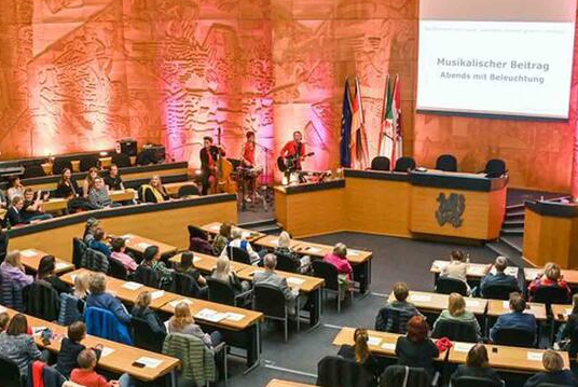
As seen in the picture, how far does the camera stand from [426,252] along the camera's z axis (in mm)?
13771

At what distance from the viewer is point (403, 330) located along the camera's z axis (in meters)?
8.54

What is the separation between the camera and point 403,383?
22.9ft

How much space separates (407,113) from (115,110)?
22.0ft

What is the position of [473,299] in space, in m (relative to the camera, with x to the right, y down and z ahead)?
(2.25, 1.28, 9.30)

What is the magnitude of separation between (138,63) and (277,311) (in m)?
10.00

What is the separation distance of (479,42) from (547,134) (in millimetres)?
2378

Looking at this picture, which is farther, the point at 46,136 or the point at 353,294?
the point at 46,136

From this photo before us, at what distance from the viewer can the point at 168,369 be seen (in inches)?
292

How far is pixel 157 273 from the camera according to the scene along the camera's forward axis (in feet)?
33.7

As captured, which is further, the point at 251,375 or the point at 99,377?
the point at 251,375

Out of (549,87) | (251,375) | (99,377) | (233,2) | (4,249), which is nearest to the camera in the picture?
(99,377)

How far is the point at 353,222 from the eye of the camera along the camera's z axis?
15.1m

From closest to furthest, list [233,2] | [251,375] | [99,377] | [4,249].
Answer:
[99,377]
[251,375]
[4,249]
[233,2]

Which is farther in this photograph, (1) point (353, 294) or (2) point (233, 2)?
(2) point (233, 2)

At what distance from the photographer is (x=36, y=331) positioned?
817 cm

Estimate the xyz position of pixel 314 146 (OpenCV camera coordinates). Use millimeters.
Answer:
(568, -1058, 17241)

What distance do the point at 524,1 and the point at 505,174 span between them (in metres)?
3.43

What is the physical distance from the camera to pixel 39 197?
14096 mm

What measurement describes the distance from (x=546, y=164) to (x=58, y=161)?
10.4 metres

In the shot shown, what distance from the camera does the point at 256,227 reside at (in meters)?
15.0

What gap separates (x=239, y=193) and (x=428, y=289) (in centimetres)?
594

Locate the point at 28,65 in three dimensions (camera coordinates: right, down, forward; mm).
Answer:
(-5684, -2798, 16949)
